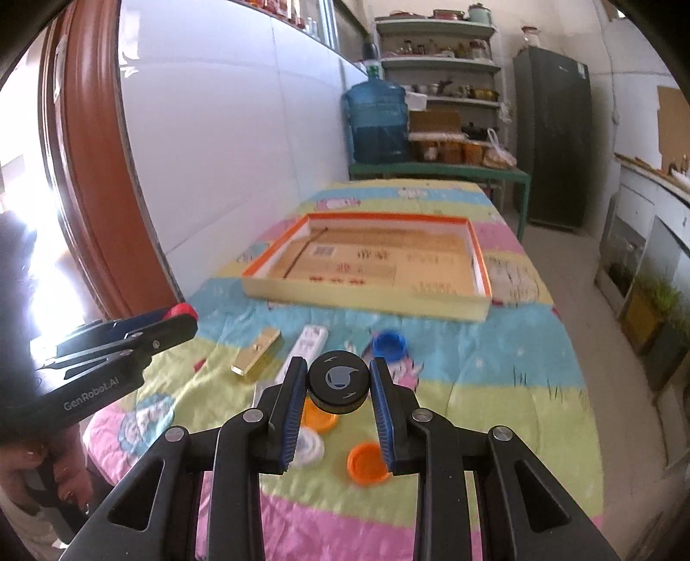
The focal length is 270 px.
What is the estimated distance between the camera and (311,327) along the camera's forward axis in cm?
26.9

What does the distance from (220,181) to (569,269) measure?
1.76 m

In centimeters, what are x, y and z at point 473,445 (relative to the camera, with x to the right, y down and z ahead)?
(3.9, 4.4, 6.2)

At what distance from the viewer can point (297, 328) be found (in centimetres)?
28.2

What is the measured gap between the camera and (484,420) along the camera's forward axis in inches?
6.66

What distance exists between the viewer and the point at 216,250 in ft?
1.39

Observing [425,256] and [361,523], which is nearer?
[361,523]

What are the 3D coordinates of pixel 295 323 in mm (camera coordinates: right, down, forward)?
(-50, 30, 289)

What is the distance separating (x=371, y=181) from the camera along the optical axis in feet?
2.67

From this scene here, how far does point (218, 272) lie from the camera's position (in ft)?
1.36

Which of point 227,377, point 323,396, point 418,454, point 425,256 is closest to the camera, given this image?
point 418,454

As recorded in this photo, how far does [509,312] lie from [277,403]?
0.28 meters

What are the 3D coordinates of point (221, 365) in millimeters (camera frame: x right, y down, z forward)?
(-123, 72, 250)

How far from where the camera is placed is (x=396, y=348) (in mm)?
239

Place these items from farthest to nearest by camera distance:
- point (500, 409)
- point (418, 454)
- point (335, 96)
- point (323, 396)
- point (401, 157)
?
point (401, 157)
point (335, 96)
point (500, 409)
point (323, 396)
point (418, 454)

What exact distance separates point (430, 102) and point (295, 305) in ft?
7.07

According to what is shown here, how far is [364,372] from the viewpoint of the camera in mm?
117

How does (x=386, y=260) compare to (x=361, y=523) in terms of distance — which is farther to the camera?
(x=386, y=260)

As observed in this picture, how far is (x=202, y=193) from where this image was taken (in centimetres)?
37.2

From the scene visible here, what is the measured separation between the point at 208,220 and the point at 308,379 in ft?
1.25

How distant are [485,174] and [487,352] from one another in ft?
3.24

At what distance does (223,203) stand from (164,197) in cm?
13.0
